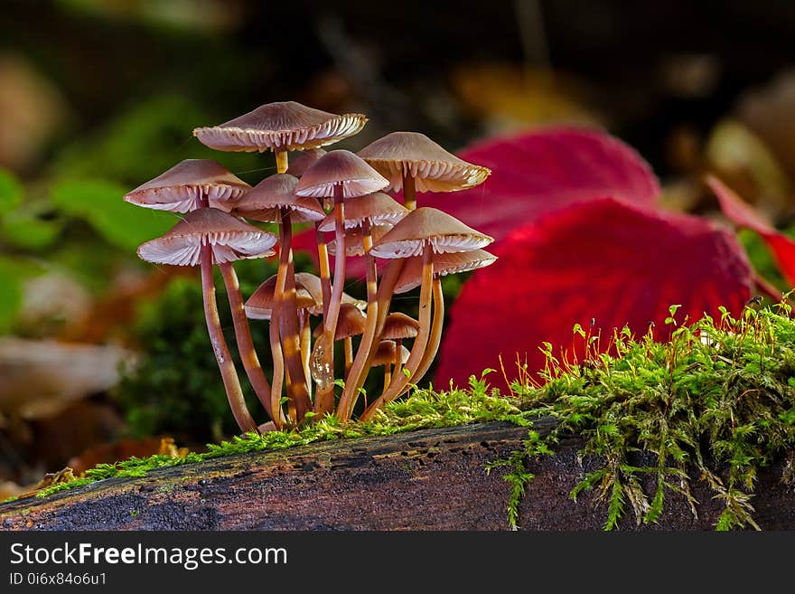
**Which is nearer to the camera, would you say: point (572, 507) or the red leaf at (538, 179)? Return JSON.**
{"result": "point (572, 507)"}

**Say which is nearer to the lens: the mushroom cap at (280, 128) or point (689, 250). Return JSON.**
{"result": "mushroom cap at (280, 128)"}

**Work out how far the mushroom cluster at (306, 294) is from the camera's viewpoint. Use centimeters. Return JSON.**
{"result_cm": 25}

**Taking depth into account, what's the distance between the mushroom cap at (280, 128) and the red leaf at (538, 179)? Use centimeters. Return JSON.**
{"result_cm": 9}

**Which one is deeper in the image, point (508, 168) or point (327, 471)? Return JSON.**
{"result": "point (508, 168)"}

